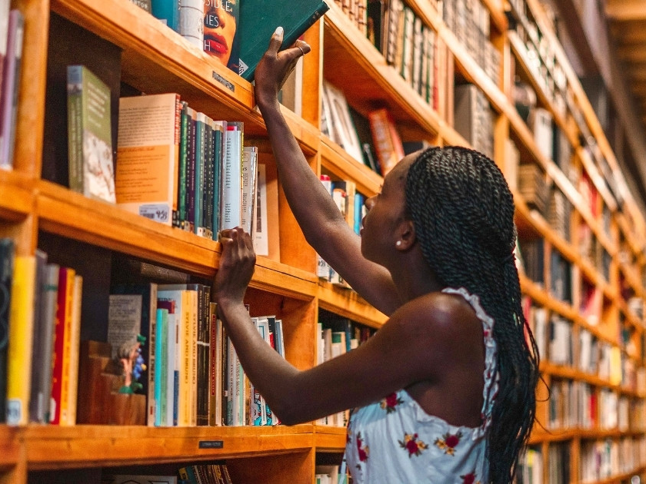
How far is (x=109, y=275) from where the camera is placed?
1931mm

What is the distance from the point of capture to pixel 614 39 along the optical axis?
23.6ft

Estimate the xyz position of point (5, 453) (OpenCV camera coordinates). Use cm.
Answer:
(-46, 31, 137)

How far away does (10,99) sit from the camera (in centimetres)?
145

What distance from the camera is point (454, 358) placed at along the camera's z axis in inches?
62.5

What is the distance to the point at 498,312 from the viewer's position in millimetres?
1672

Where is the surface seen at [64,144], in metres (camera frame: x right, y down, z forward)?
(-0.47, -0.18, 1.72)

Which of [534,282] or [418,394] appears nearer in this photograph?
[418,394]

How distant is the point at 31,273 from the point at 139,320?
428 millimetres

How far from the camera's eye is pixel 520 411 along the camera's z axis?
1676mm

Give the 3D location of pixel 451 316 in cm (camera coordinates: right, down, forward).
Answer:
(21, 12, 157)

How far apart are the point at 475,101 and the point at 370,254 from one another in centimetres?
230

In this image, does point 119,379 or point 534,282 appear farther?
point 534,282

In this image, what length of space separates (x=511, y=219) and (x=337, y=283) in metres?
1.00

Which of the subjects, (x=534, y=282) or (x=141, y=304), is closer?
(x=141, y=304)

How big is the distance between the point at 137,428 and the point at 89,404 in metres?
0.10

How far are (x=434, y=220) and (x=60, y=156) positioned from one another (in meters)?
0.67

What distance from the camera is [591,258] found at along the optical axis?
6.73m

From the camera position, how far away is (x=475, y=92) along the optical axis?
12.9ft

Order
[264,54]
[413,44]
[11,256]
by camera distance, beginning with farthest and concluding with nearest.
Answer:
1. [413,44]
2. [264,54]
3. [11,256]

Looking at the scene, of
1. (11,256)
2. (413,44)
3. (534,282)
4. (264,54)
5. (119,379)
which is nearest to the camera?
(11,256)

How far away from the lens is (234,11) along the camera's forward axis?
2.27 m

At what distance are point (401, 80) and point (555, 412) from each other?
2851 mm
